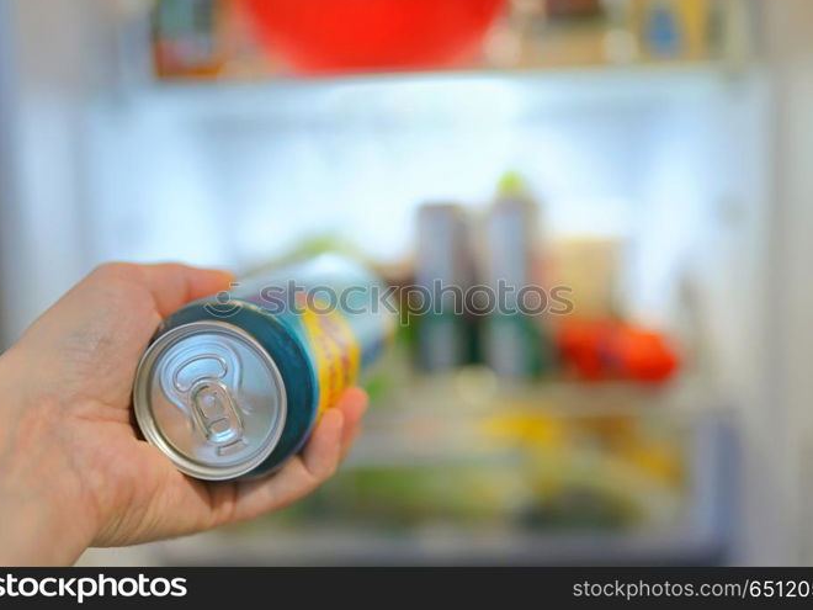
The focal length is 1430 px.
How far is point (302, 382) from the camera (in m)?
0.478
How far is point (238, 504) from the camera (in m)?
0.524
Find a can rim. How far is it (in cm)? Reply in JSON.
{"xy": [154, 428], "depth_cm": 49.4}
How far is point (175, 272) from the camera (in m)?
0.535
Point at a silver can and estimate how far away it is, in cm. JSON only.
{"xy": [211, 399], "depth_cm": 48.2}
